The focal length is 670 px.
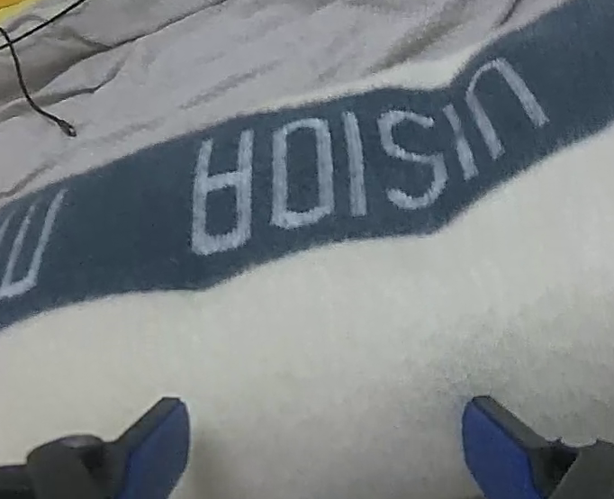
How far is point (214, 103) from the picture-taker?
457 millimetres

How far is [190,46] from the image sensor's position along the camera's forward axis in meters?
0.558

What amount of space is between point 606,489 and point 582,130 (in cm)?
13.5

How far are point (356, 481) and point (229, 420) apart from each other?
3.8 centimetres

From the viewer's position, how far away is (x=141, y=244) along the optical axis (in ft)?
0.713

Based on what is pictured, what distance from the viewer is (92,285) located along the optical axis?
213mm

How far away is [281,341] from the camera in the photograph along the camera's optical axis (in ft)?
0.578

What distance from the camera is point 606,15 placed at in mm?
206

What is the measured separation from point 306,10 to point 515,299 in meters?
0.406

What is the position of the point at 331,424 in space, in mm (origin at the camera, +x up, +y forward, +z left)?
(-45, 166, -6)

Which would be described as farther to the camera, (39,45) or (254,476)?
(39,45)

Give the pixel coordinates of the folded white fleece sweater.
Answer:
[405,344]

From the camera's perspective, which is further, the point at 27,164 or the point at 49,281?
the point at 27,164

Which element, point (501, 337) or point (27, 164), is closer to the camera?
point (501, 337)

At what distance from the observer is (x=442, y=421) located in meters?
0.161

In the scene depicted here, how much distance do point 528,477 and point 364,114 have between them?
0.539ft

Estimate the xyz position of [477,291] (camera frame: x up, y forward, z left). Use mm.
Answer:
(-11, 165, -43)

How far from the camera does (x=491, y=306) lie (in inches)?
6.33
